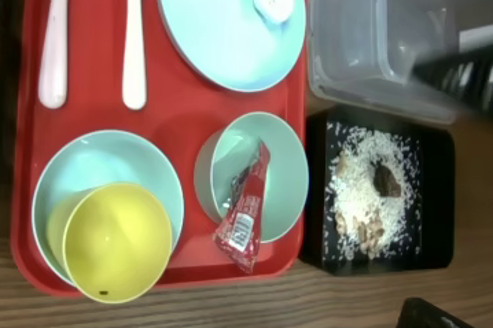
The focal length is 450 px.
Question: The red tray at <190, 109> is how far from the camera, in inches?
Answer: approx. 16.6 inches

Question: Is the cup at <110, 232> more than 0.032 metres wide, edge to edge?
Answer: yes

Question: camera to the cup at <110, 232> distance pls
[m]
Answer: approx. 0.299 metres

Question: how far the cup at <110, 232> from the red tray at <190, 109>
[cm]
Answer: approx. 16.6 centimetres

